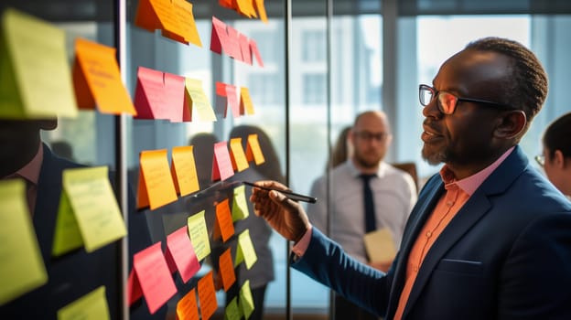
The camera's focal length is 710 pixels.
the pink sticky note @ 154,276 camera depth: 81.4 cm
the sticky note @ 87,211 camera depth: 68.6 cm
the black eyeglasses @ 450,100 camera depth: 110.7 cm
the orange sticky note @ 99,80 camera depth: 69.0 cm
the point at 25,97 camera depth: 60.8 cm
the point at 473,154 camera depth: 110.6 cm
